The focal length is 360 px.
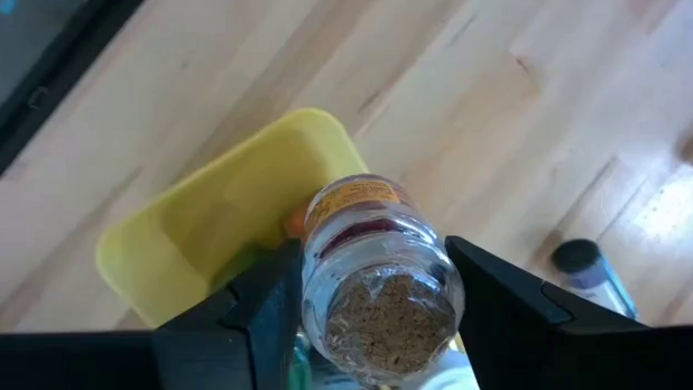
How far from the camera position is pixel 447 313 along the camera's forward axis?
0.081 meters

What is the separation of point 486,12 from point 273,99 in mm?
157

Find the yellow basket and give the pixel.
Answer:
(203,238)

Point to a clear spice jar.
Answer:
(376, 270)

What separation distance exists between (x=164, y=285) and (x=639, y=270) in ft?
1.263

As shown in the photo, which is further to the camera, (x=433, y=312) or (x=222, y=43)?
(x=222, y=43)

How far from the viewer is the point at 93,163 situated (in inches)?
8.22

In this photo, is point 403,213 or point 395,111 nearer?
point 403,213

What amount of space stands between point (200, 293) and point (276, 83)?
0.129 meters

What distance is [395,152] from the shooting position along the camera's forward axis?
251mm

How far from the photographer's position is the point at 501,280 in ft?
0.247

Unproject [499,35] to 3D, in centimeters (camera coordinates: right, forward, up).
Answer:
(10.7, 25.4, 11.2)

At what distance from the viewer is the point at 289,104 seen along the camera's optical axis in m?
0.229

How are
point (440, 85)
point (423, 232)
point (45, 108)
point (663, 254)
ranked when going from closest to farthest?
point (423, 232)
point (45, 108)
point (440, 85)
point (663, 254)

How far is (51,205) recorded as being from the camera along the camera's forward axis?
20.7 cm

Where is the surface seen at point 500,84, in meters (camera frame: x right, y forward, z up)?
(0.111, 0.261, 0.079)

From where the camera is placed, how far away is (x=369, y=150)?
0.810 feet

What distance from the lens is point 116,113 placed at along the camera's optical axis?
0.207 m

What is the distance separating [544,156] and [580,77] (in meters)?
0.065
